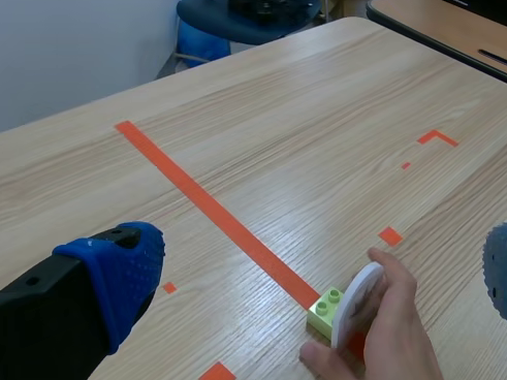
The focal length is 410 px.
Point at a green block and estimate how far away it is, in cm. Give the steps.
Position in the image: (322, 311)
Edge pixels: (318, 329), (329, 289)
Size in pixels = √((329 - 318)² + (329 - 289)²) = 41 px
Real size ≈ 3.4 cm
Distance from the camera = focal length × real size / size in pixels = 410 × 3.4 / 41 = 34.0 cm
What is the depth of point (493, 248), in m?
0.108
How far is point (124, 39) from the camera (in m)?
1.471
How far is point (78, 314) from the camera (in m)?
0.084
